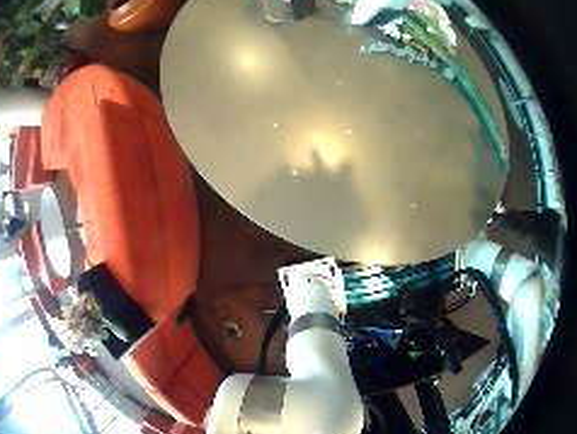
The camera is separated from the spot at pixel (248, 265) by 107.1 cm.
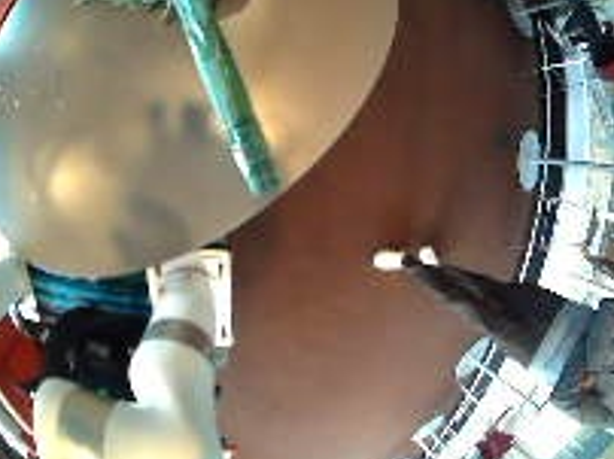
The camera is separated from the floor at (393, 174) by 121.4 cm.
